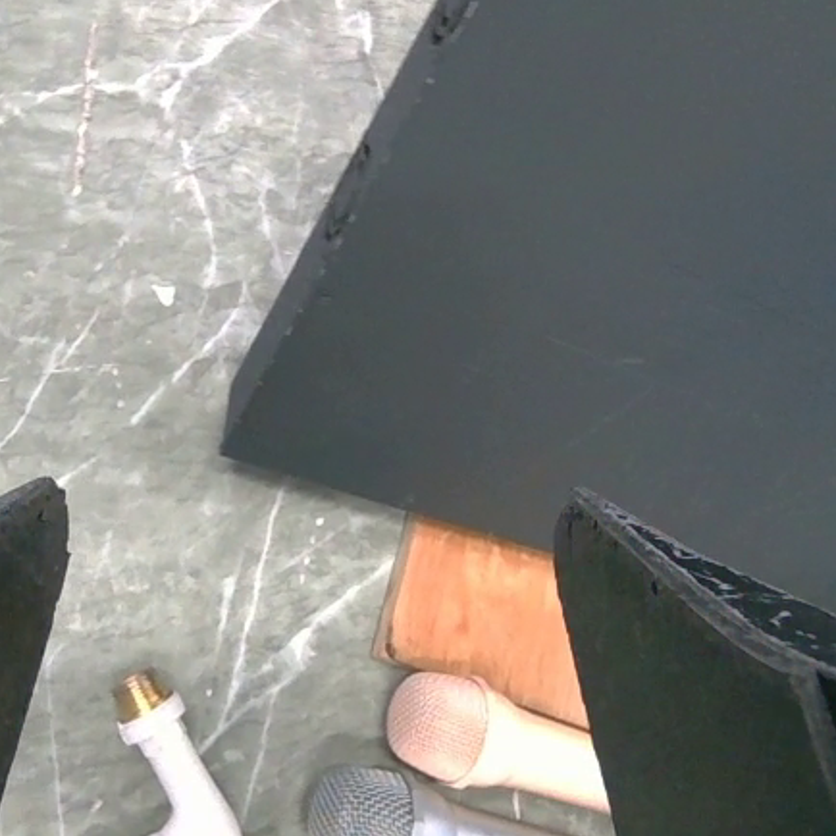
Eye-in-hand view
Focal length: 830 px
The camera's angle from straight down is 33 deg.
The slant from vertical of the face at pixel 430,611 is 89 deg.
